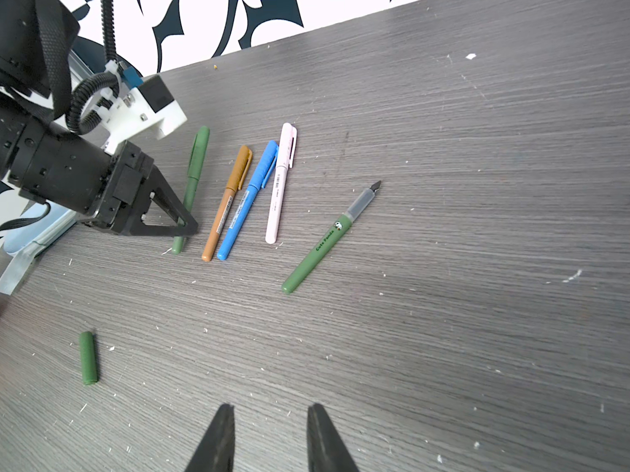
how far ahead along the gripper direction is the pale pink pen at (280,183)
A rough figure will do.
about 23 centimetres

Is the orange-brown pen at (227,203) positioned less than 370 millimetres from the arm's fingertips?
yes

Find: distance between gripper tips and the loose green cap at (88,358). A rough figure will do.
about 30 centimetres

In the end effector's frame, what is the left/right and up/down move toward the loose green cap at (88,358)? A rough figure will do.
left by 20 centimetres, down by 14 centimetres

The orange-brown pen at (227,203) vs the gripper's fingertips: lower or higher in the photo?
higher

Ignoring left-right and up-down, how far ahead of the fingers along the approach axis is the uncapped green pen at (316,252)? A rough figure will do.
about 16 centimetres

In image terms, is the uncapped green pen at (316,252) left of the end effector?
no

